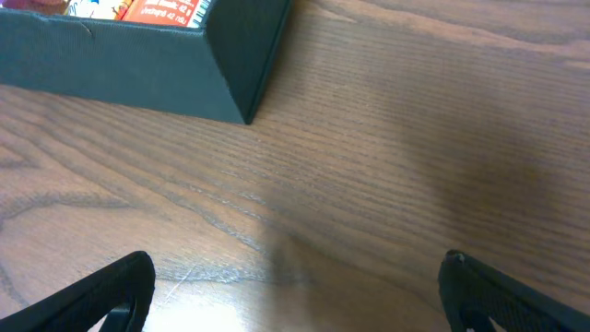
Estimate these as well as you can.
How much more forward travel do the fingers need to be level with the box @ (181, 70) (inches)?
3.4 in
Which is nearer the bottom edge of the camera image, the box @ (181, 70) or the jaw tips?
the jaw tips
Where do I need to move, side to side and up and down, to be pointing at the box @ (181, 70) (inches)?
left by 2.3 in, up by 2.0 in
